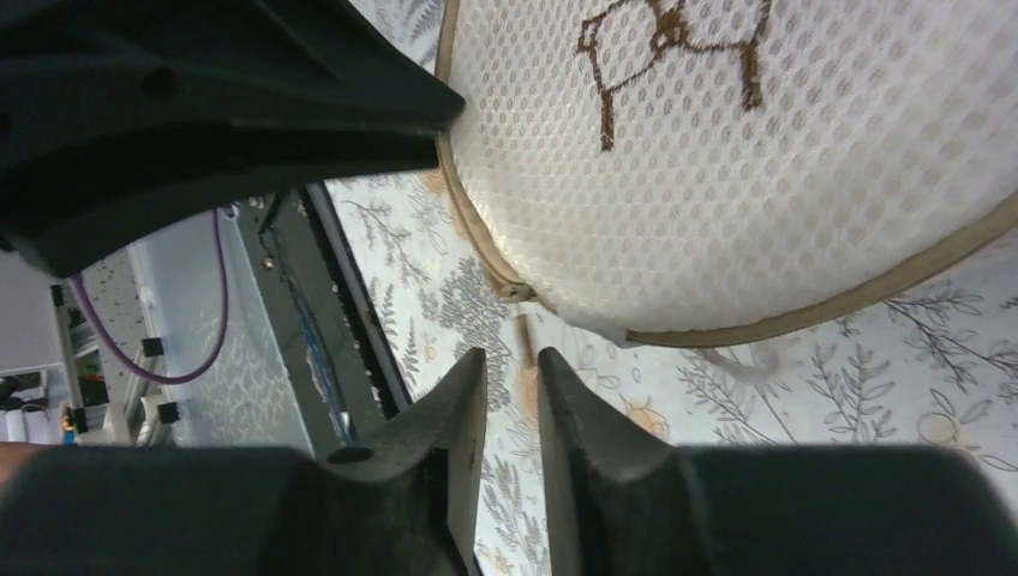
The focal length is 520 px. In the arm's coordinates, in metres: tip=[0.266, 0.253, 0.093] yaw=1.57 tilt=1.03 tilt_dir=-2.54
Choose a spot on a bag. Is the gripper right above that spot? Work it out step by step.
Bag: at (768, 180)
Spot straight below the gripper: (537, 351)
Gap right in the picture ≈ 0.064 m
Gap up in the picture ≈ 0.045 m
Picture right, in the arm's axes = (cos(yaw), sin(yaw)) = (cos(1.57), sin(1.57)) = (0.001, 1.000)
Picture up, in the arm's axes = (-sin(yaw), cos(yaw)) = (-1.000, 0.001)
Move = gap right × picture right + gap up × picture up = 0.064 × (0.001, 1.000) + 0.045 × (-1.000, 0.001) = (-0.045, 0.064) m
Target = tip + move = (0.266, 0.253) + (-0.045, 0.064) = (0.221, 0.317) m
Length of the move = √((-0.045)² + 0.064²) = 0.078 m
Lined up (within 0.02 m)? 0.078 ≥ 0.02, so no
